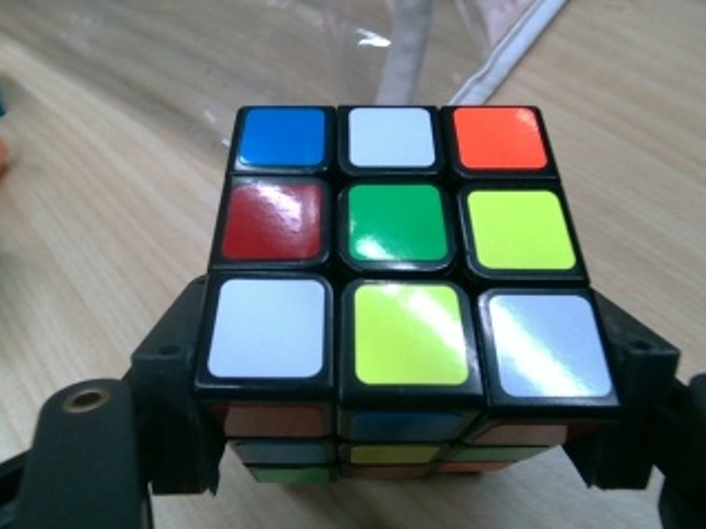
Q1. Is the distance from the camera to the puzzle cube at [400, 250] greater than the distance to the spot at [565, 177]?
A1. No

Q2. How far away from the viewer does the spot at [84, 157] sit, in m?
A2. 0.171 metres, roughly.

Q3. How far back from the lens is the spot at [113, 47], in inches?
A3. Close to 8.2 inches.

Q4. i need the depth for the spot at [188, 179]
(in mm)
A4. Close to 166 millimetres.

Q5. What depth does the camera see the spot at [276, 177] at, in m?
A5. 0.071 metres, roughly.

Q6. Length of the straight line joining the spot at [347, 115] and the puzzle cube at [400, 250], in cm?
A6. About 2.7 centimetres.

